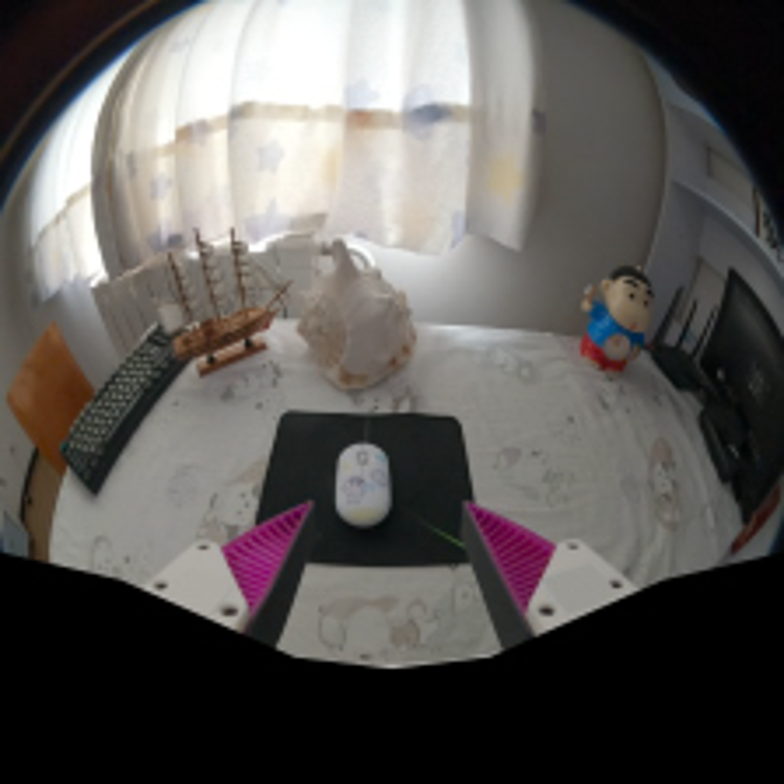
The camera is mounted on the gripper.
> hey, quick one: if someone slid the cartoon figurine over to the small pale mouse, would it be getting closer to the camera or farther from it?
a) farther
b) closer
b
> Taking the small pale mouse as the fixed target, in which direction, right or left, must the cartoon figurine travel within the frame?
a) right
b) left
b
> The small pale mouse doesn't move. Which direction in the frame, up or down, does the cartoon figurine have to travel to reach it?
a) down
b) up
a
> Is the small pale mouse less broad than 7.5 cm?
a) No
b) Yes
b
